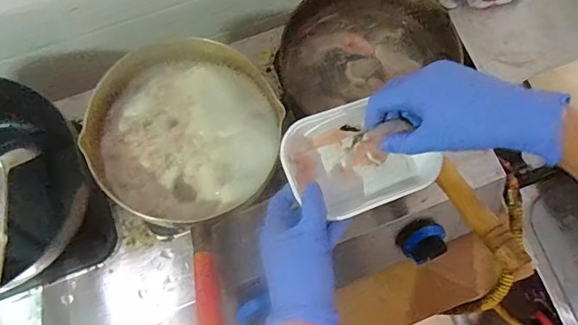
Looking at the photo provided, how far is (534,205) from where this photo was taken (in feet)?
2.633

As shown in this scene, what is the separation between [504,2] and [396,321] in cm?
55.0

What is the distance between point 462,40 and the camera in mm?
799

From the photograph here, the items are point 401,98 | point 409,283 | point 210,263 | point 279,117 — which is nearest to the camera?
point 401,98

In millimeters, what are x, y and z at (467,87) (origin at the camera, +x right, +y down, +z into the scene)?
(142, -60, 376)

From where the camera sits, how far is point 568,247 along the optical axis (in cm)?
78.0

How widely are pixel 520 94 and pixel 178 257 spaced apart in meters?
0.405

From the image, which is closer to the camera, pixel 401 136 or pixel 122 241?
pixel 401 136

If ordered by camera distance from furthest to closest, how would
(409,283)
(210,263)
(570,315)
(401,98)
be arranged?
(570,315) → (409,283) → (210,263) → (401,98)

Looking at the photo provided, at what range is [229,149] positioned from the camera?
1.738 feet

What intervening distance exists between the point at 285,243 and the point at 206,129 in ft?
0.685

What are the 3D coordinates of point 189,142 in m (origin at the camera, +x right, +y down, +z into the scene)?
(-0.111, -0.022, 0.532)

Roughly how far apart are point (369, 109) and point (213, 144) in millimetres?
196

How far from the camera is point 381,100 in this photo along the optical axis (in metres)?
0.410

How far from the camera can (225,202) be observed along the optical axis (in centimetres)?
51.0

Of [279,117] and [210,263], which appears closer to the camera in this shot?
[210,263]

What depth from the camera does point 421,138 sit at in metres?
0.402

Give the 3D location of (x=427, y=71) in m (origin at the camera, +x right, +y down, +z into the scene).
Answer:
(0.114, -0.075, 0.391)

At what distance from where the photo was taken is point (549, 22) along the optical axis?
966 mm

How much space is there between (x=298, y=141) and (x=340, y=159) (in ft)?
0.141

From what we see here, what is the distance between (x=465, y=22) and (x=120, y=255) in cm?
65.5

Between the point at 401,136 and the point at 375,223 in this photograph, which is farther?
the point at 375,223

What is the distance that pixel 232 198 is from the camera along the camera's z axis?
1.680 feet
